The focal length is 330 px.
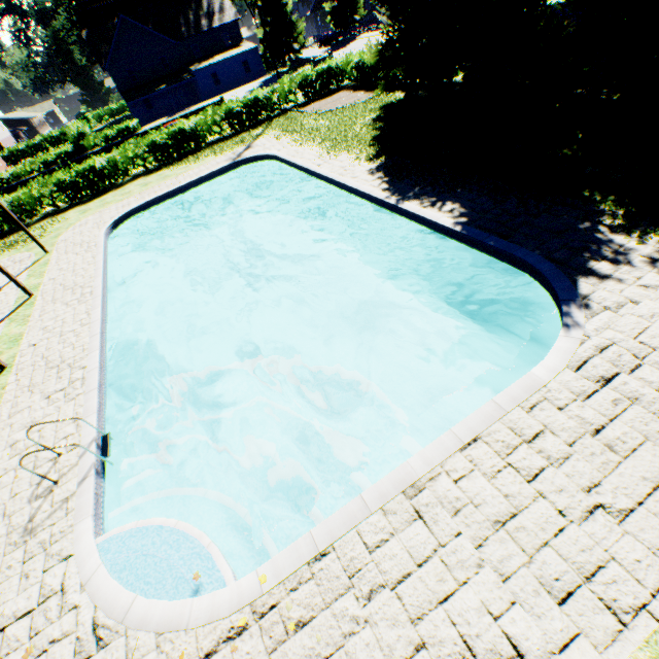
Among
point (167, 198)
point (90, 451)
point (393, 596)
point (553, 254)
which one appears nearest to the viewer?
point (393, 596)

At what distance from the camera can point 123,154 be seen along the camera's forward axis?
897 inches

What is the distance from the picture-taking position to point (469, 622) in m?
3.55

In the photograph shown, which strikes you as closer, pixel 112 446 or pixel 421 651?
pixel 421 651

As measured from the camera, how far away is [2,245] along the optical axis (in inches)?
793

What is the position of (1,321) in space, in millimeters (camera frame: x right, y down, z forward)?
(-12216, -288, 12273)

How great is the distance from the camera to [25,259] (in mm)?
16859

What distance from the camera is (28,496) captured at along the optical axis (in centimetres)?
629

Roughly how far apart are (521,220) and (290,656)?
945cm

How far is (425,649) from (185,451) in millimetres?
6023

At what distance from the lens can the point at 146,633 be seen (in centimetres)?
425

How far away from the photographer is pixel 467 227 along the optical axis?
28.2ft

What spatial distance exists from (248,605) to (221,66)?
61.5 m

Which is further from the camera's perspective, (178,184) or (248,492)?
(178,184)

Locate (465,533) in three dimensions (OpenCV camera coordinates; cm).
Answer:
(170, 254, 410)

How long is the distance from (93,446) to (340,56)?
51.2 m

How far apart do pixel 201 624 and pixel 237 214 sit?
20759 mm

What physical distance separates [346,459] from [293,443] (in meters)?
1.23

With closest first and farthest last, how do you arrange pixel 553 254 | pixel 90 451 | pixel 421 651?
pixel 421 651
pixel 90 451
pixel 553 254

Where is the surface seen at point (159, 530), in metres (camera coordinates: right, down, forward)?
(-2.72, 3.21, 5.25)

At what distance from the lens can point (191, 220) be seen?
790 inches

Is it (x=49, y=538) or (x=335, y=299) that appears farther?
(x=335, y=299)

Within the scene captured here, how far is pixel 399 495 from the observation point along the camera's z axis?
15.1 feet
